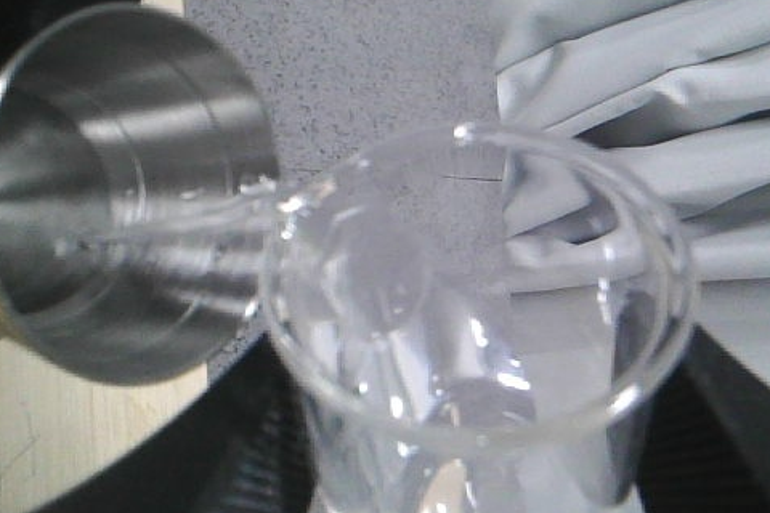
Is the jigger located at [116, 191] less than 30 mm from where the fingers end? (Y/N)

N

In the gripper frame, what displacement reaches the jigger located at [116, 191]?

55 mm left, then 22 mm up, then 11 mm forward

